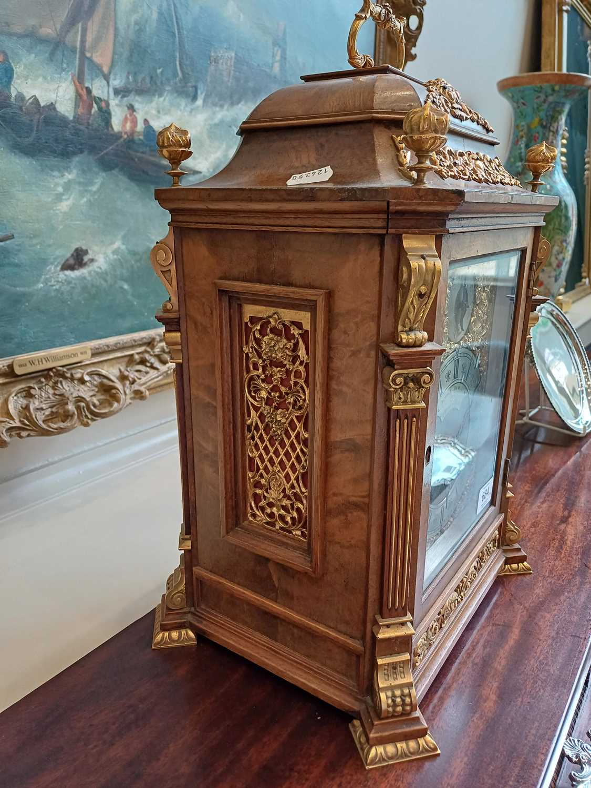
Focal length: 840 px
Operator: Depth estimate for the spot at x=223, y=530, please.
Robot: 77.0 centimetres
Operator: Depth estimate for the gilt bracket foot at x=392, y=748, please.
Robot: 68.4 centimetres
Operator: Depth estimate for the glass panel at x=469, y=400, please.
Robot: 79.3 centimetres
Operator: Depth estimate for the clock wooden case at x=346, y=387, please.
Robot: 66.2 centimetres
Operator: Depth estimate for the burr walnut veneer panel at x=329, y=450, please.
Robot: 68.4 centimetres
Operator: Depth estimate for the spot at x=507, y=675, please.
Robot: 76.4 centimetres
